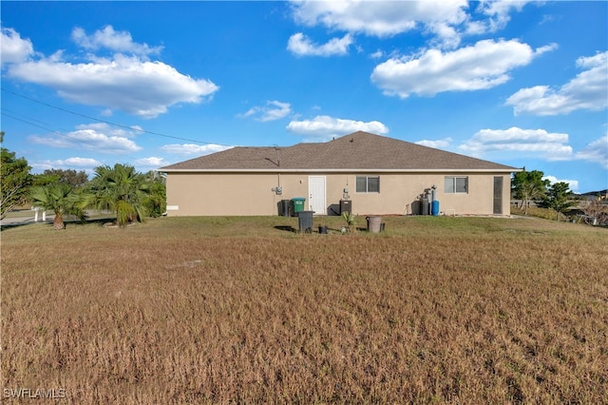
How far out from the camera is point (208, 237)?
438 inches

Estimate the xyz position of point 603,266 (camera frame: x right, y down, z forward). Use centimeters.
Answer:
(649, 139, 655)

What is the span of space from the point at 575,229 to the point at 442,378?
49.3 ft

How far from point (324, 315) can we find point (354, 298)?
2.72ft

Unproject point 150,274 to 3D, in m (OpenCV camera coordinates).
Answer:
(-3.11, 1.45, 6.13)

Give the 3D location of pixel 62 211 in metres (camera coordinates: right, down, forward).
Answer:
(-11.33, 0.42, 14.18)

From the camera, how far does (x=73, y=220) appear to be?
701 inches

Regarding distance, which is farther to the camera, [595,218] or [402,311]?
[595,218]

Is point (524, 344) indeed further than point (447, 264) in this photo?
No

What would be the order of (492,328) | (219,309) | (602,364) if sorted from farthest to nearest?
1. (219,309)
2. (492,328)
3. (602,364)

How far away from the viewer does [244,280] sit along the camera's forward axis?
18.5 feet

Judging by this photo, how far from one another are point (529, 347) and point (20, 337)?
5.64m

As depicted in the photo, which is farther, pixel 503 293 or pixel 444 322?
pixel 503 293

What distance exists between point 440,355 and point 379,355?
61cm

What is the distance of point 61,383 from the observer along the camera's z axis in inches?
104

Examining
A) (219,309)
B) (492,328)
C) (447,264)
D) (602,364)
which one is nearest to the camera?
(602,364)

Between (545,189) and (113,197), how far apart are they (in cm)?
3034

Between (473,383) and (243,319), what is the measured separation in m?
2.57

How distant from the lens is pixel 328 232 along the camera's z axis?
40.2 feet

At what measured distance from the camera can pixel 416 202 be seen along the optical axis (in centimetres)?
1781

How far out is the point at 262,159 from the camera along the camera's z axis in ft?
61.9

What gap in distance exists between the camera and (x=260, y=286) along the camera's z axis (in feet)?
17.4

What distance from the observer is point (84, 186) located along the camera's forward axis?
14383 mm
